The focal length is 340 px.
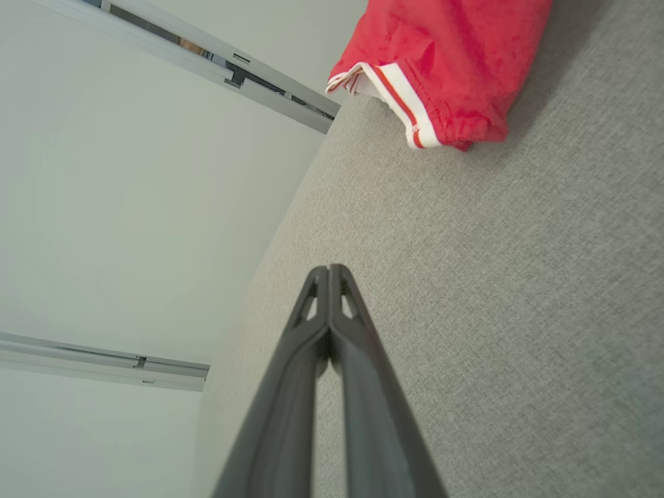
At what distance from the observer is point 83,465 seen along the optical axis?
80.3 cm

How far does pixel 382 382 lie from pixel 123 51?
85.8 centimetres

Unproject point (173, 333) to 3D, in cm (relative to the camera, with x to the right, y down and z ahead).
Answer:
(-53.9, 28.8, 112.9)

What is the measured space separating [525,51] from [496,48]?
1.3 cm

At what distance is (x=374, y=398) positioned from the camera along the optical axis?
0.205 feet

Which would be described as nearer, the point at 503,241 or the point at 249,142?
the point at 503,241

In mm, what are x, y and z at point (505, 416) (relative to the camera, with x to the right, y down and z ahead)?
(81, 78, 161)

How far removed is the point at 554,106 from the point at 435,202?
82 millimetres

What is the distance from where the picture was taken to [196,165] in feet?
2.701

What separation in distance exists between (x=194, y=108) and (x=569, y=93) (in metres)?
0.760

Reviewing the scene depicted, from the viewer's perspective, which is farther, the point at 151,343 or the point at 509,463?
the point at 151,343

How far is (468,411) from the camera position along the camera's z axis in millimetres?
176

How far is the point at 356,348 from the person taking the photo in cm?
7.3

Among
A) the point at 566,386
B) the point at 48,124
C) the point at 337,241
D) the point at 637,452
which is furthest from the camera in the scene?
the point at 48,124

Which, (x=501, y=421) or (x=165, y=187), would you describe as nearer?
(x=501, y=421)

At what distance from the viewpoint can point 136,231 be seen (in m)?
0.899

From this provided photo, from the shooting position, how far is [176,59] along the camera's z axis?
2.258 ft

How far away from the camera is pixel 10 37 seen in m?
0.608

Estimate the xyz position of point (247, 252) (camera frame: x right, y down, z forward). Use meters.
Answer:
(-0.250, 0.011, 0.991)

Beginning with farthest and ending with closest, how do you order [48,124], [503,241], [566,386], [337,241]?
1. [48,124]
2. [337,241]
3. [503,241]
4. [566,386]

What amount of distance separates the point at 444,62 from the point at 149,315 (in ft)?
3.744

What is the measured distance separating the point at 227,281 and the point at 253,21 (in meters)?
0.693

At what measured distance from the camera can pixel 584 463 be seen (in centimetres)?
13.5
